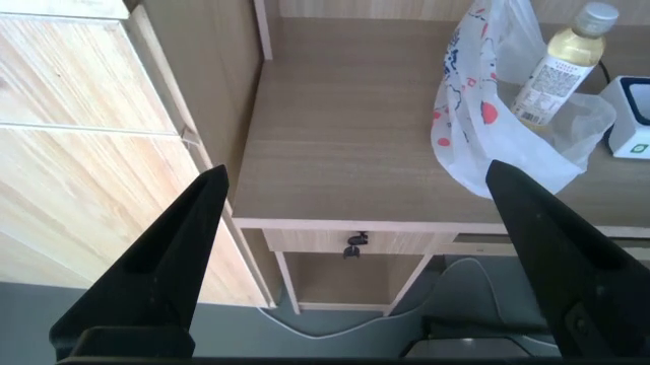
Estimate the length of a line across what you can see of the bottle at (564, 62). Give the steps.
Physical size: about 6.1 cm
Endpoints: (547, 48), (584, 78)
Size in pixels = sqrt((584 - 547)^2 + (78 - 48)^2) = 48 px
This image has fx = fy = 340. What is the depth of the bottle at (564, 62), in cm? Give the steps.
Depth = focal length * physical size / size in pixels = 340 * 6.1 / 48 = 43.2 cm
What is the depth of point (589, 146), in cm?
40.8
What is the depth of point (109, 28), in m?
0.26
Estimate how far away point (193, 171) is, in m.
0.42
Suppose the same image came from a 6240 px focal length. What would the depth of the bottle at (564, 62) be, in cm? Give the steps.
Depth = focal length * physical size / size in pixels = 6240 * 6.1 / 48 = 793.0 cm
